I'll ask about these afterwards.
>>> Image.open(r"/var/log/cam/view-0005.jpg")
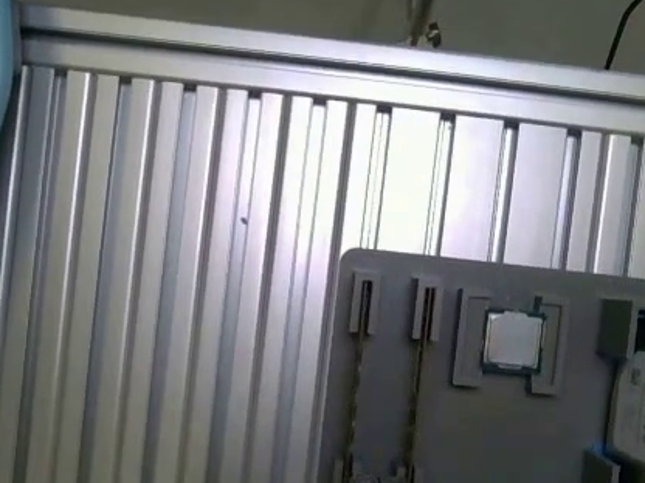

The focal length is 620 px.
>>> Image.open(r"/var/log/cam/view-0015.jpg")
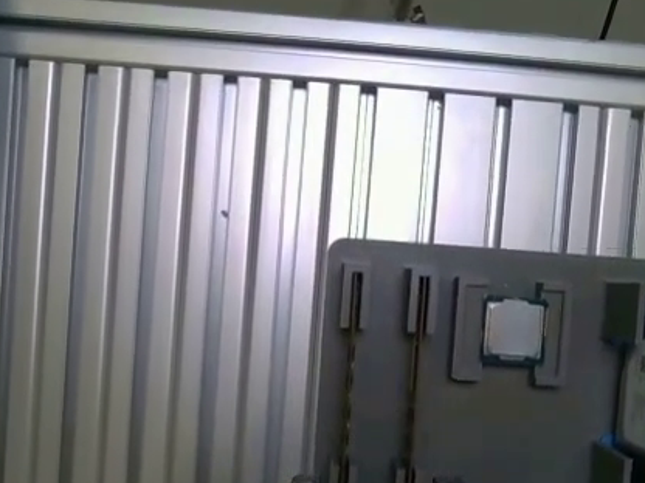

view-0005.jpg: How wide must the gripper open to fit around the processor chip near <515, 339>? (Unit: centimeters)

3 cm wide.

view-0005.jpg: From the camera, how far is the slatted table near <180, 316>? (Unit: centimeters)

Somewhere near 38 cm.

